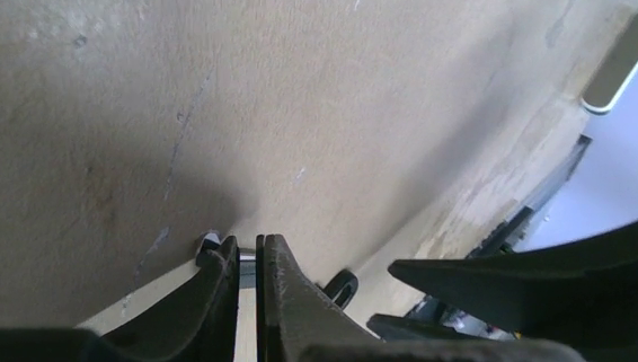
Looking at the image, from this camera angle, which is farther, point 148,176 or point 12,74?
point 148,176

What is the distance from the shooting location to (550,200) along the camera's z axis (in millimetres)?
728

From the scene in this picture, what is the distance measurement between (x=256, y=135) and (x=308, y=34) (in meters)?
0.032

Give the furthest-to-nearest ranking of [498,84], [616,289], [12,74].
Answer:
1. [498,84]
2. [616,289]
3. [12,74]

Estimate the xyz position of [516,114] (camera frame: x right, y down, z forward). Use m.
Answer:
(0.139, -0.047, 0.350)

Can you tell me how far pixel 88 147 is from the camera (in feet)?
0.316

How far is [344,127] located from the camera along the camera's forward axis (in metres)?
0.174

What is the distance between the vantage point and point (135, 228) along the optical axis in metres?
0.120

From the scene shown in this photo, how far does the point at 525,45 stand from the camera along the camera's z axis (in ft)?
0.934

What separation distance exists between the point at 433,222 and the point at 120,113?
0.269m

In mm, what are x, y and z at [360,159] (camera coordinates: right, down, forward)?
(16, -9, 197)

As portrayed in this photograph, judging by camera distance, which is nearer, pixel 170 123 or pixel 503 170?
pixel 170 123

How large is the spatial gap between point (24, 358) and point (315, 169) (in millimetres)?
144

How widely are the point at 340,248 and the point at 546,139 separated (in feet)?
1.128

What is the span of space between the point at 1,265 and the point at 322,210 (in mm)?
121

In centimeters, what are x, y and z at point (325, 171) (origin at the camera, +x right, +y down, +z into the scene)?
(0.2, -0.3, 18.0)

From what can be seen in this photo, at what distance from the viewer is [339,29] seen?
0.461ft

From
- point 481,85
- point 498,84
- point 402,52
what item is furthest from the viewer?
point 498,84

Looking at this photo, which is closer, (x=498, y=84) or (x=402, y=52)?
(x=402, y=52)

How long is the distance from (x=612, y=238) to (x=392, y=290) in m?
0.166

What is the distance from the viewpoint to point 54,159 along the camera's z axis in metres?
0.092

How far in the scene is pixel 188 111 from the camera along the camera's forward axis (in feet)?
0.370

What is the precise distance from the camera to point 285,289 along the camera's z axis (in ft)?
0.332
